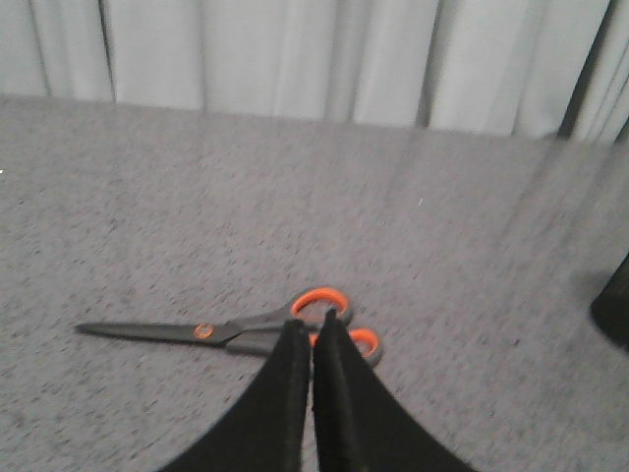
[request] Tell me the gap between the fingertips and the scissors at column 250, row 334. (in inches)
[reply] 8.4
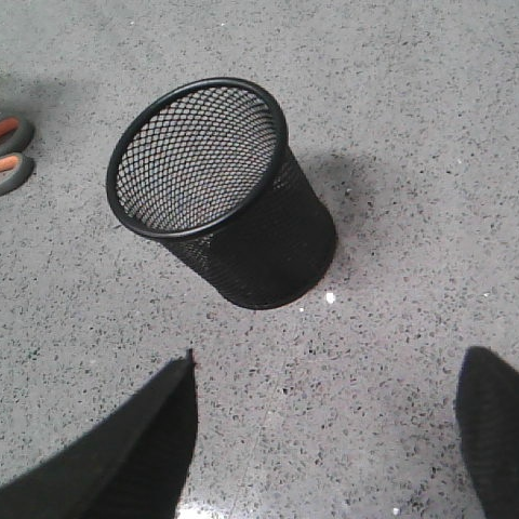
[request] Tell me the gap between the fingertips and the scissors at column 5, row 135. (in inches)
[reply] 17.5
